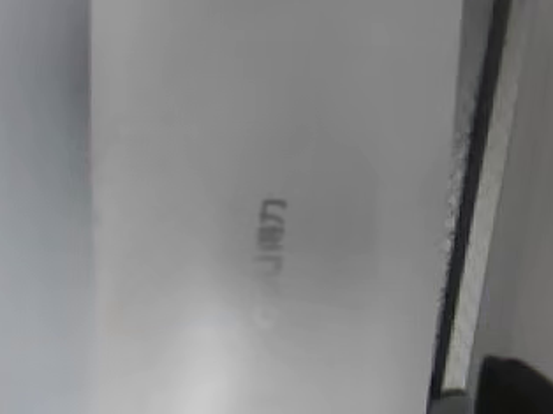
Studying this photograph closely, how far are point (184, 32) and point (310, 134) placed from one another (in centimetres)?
2.7

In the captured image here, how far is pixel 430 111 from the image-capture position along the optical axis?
15.0 cm

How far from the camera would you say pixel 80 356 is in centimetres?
18.1

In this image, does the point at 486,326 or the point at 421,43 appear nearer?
the point at 421,43

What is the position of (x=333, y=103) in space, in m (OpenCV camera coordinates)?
(0.010, -0.018, 0.148)

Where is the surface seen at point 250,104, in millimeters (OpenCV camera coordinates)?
(-4, -17, 147)

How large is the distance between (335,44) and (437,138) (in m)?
0.024

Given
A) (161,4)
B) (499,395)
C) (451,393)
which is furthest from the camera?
(451,393)

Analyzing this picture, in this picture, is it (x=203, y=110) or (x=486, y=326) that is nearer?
(x=203, y=110)

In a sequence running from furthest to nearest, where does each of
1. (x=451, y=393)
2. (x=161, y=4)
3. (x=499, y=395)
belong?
1. (x=451, y=393)
2. (x=161, y=4)
3. (x=499, y=395)

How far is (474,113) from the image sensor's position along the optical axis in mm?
173

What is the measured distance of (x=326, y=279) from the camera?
0.505 feet

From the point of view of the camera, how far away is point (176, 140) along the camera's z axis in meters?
0.148

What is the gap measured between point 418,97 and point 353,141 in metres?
0.013

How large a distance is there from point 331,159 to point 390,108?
0.013 metres

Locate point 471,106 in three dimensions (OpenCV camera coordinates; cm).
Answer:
(3.8, -2.0, 17.2)

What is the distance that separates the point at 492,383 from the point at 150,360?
6.5 centimetres

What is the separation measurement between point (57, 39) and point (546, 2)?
0.323 feet

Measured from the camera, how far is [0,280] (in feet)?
0.584

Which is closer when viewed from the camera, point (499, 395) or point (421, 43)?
point (499, 395)

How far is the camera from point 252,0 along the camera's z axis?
14.6 centimetres

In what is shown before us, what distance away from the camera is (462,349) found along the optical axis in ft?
0.592

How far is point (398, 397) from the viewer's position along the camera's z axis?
0.159 m
